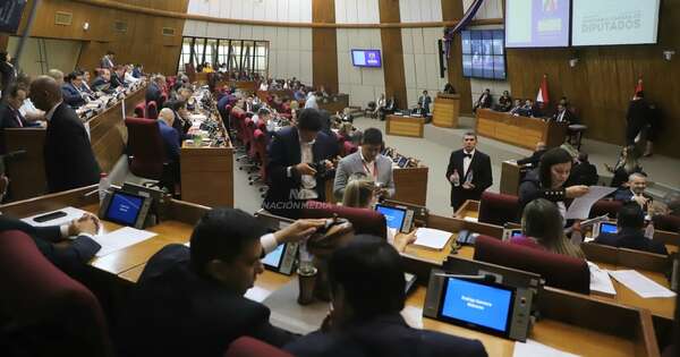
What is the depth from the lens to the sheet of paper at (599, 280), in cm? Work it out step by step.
Opposite edges: (586, 261), (615, 295)
Actual size across the line of sight ≈ 23.2 cm
Size in the image = sqrt((615 - 586)^2 + (295 - 261)^2) = 45 px
Focal length ≈ 490 px
Distance from the camera = focal length * actual size / size in the image = 490 * 23.2 / 45 = 252.6 cm
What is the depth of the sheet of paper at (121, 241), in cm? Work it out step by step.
Opposite edges: (96, 255), (156, 234)
Actual size across the line of sight ≈ 35.8 cm
Size in the image = sqrt((156 - 96)^2 + (255 - 234)^2) = 64 px
Distance from the camera = focal length * actual size / size in the image = 490 * 35.8 / 64 = 274.1 cm
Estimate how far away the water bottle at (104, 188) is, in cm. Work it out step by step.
Opposite edges: (109, 175), (99, 204)
Actual size across the line of sight ≈ 19.8 cm
Size in the image = sqrt((109 - 99)^2 + (204 - 175)^2) = 31 px
Distance from the camera = focal length * actual size / size in the image = 490 * 19.8 / 31 = 313.0 cm
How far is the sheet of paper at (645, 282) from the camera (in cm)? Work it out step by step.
Opposite edges: (608, 271), (674, 295)
Actual size across the line of sight ≈ 39.5 cm
Size in the image = sqrt((674 - 608)^2 + (295 - 271)^2) = 70 px
Distance from the camera = focal length * actual size / size in the image = 490 * 39.5 / 70 = 276.5 cm
